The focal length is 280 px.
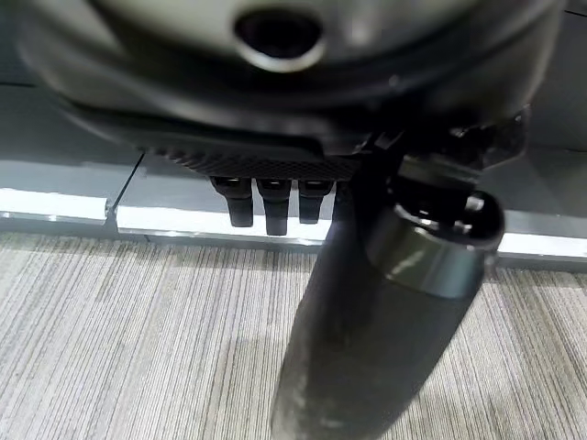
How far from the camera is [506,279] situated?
62.3 cm

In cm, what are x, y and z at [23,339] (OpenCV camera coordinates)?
(-45.8, 17.7, 44.9)

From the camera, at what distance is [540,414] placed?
47.2cm

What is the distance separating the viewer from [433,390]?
1.569 ft

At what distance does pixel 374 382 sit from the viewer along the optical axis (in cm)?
7.6

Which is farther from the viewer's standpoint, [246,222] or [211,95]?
[246,222]

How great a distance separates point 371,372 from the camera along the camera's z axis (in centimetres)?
7.4

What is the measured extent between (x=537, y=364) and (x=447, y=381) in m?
0.189

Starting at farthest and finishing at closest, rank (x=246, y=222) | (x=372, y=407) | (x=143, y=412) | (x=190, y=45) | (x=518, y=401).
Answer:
(x=518, y=401), (x=143, y=412), (x=246, y=222), (x=372, y=407), (x=190, y=45)

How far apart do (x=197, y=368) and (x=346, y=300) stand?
0.477 m

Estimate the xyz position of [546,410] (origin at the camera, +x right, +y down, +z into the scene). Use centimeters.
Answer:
(41.7, 31.0, 47.6)

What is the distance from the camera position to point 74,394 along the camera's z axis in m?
0.417

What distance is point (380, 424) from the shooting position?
9.2 centimetres

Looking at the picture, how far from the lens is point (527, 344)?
54.2 cm

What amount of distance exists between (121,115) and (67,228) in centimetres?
64.8

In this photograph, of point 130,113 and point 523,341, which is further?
point 523,341

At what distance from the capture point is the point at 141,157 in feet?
1.717

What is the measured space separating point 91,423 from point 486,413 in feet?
2.024

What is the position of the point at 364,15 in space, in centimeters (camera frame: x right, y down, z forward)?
(0.9, -3.2, 4.1)

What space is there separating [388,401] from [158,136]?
0.093 metres

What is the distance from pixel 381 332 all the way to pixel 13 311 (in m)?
0.667

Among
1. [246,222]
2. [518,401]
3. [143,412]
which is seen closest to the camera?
[246,222]

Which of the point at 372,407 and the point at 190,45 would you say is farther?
the point at 372,407
